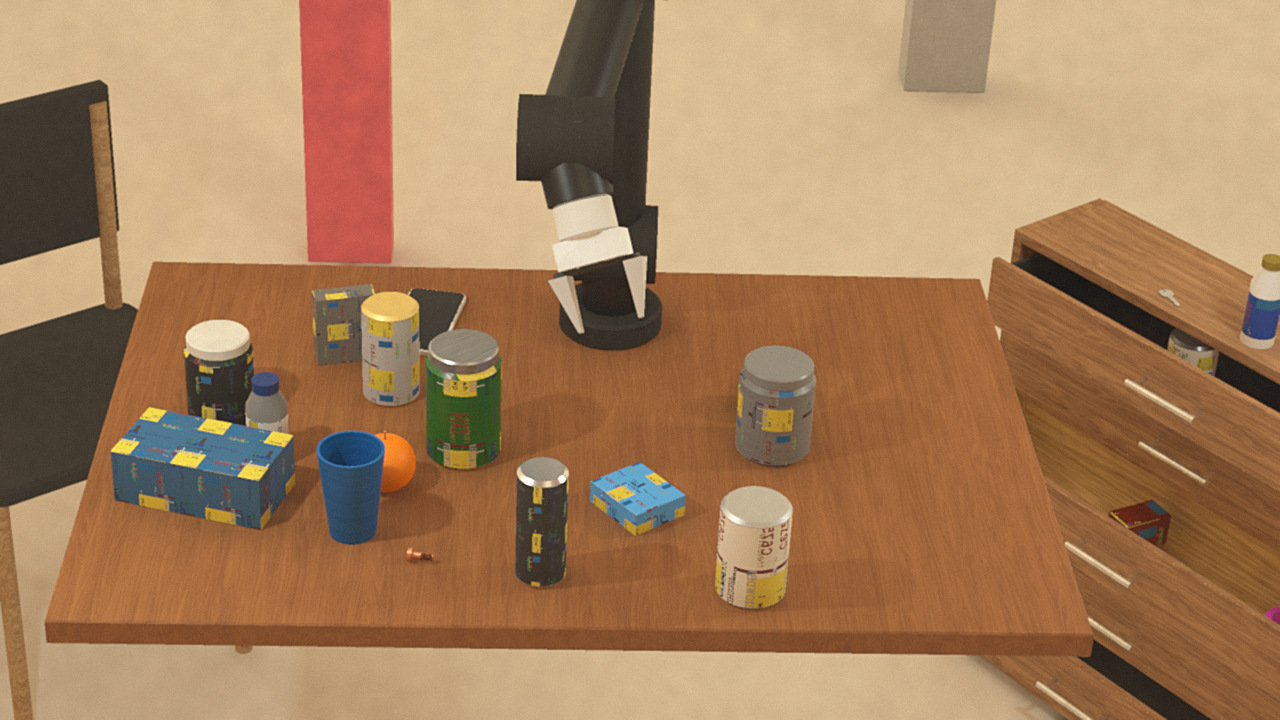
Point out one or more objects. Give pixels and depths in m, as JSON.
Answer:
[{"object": "box", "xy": [637, 498], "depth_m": 2.584}, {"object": "jar", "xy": [218, 371], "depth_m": 2.663}]

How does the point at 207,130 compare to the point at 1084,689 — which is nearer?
the point at 1084,689

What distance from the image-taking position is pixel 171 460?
8.341 ft

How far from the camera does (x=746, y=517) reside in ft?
7.927

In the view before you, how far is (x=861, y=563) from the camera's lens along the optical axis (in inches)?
100.19

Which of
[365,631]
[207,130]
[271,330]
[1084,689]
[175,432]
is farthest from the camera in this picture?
[207,130]

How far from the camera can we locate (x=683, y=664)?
12.661ft

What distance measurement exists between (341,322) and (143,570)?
46.4 cm

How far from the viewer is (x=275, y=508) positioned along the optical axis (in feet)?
8.470

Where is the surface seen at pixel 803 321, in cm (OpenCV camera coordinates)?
(20.6, -4.8, 298.8)

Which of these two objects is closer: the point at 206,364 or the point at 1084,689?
the point at 206,364

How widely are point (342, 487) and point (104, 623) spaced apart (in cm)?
27.9

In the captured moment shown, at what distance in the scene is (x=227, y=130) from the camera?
549.1 centimetres

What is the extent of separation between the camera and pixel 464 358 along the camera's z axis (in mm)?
2603

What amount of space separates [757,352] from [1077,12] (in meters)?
3.885

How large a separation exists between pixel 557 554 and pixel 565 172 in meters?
0.421

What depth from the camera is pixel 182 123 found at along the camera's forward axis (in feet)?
18.086

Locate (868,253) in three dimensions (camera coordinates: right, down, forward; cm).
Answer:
(49.1, -22.9, 510.3)
